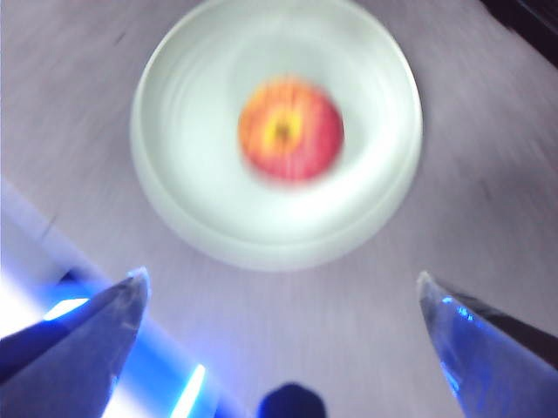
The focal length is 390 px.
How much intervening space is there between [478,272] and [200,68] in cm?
25.9

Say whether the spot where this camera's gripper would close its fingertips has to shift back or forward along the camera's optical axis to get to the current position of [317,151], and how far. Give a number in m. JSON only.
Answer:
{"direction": "forward", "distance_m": 0.100}

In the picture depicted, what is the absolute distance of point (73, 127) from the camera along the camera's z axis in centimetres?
30.5

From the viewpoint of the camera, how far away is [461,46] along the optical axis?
0.298m

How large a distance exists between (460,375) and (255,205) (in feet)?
0.727

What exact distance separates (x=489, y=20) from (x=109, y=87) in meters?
0.294

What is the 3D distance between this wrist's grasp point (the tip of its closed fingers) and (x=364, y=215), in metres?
0.162

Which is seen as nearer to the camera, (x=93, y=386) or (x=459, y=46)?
(x=93, y=386)

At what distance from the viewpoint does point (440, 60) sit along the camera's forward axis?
0.298 meters

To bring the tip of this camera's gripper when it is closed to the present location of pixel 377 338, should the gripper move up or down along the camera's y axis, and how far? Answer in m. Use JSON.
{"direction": "down", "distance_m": 0.071}

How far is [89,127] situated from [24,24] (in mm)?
99

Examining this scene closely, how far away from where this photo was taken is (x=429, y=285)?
109 mm

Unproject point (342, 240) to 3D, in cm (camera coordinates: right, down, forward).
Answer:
(4.2, 2.5, 29.6)

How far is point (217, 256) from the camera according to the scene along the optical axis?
0.299 metres

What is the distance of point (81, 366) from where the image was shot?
2.91 inches

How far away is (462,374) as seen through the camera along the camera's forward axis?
86mm

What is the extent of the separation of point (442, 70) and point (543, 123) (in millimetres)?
84

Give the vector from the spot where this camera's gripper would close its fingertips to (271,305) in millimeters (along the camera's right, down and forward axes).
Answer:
(-11, 48, 163)

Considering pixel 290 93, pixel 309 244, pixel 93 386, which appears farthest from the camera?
pixel 309 244

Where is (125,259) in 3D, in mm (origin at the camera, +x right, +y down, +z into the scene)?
(-122, 40, 301)

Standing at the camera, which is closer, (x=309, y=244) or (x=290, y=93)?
(x=290, y=93)

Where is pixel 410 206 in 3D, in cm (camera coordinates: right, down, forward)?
(9.3, -0.1, 29.5)

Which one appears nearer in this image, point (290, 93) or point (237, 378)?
point (290, 93)

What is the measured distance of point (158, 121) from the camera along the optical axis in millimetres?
302

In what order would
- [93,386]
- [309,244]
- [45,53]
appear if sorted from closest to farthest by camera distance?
[93,386] < [309,244] < [45,53]

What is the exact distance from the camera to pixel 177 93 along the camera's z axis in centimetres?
30.3
